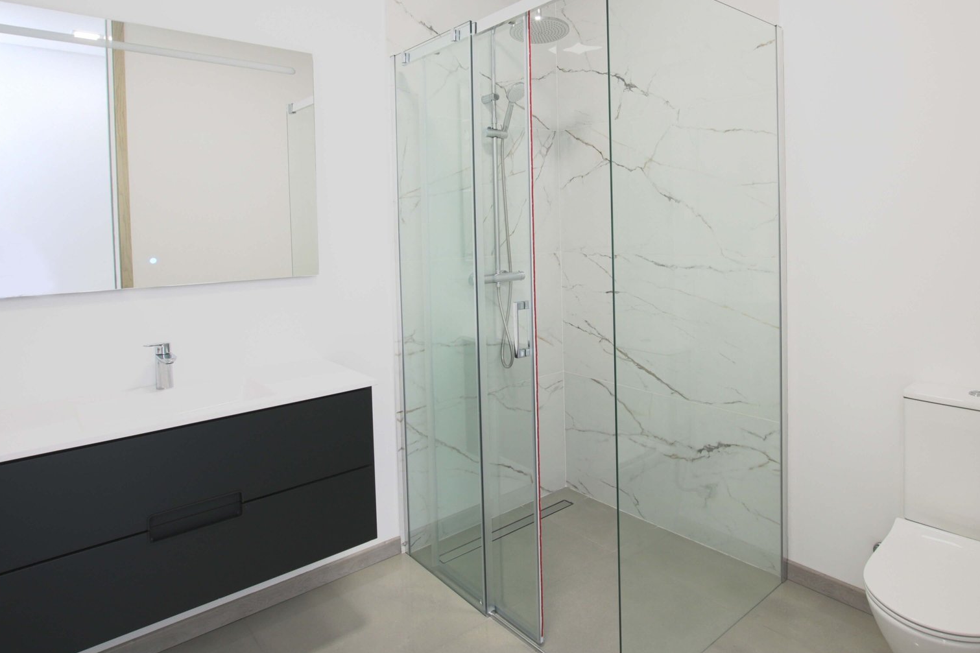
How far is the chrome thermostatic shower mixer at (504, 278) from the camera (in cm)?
218.0
